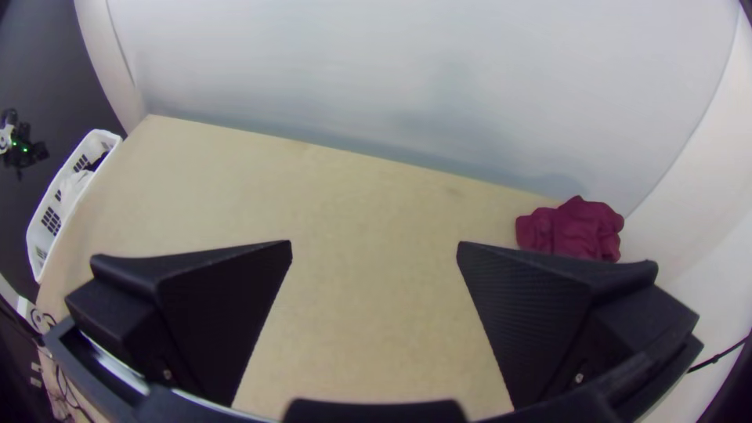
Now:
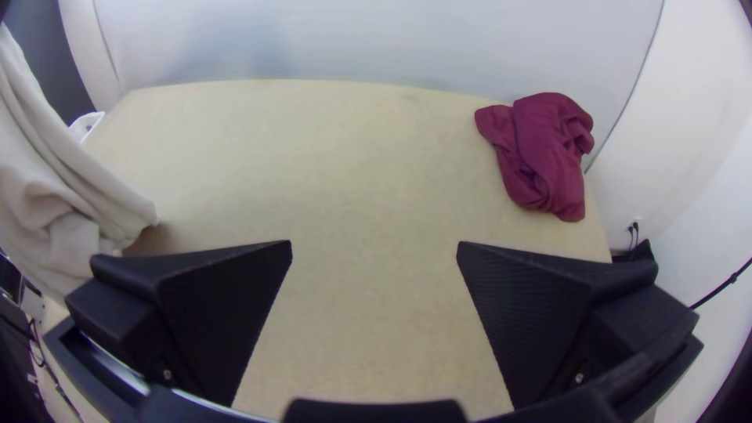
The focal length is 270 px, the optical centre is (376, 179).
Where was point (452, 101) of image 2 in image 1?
[498, 201]
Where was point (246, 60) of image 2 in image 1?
[277, 109]
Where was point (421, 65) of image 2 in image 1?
[468, 141]
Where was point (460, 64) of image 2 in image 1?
[507, 144]
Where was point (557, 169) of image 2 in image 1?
hidden
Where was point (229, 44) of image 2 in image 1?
[258, 89]
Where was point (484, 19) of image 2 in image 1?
[541, 103]
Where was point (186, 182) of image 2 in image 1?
hidden
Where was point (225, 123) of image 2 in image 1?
[260, 209]
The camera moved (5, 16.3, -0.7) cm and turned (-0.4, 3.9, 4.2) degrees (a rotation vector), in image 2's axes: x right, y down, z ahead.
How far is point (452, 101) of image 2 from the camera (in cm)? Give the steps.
Match in image 1: (498, 201)
Lens distortion: too large to triangulate
Depth ≈ 46.5 cm
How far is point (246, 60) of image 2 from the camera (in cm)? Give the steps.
Match in image 1: (277, 109)
Lens distortion: too large to triangulate
Depth ≈ 62.1 cm
